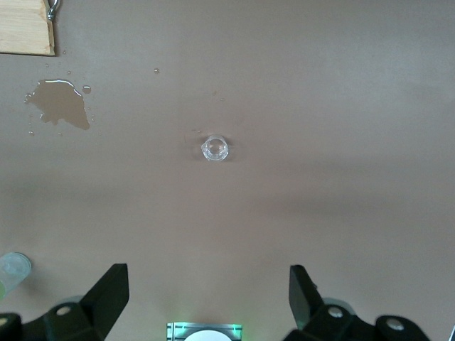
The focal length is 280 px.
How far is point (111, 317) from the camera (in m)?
0.130
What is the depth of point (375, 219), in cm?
64.7
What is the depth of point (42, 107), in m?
0.559
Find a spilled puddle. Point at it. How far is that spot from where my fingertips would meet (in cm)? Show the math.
Where the fingertips would meet: at (211, 271), depth ≈ 16.4 cm
Spilled puddle: at (55, 97), depth ≈ 55.4 cm
Ahead = object depth − fingertip depth = 55.4 − 16.4 = 39.0 cm
Right of the fingertips ≈ -34.2 cm
Down from the fingertips ≈ -21.1 cm
Straight-line distance = √(ahead² + right² + down²) = √(39.0² + (-34.2)² + (-21.1)²) = 56.0 cm
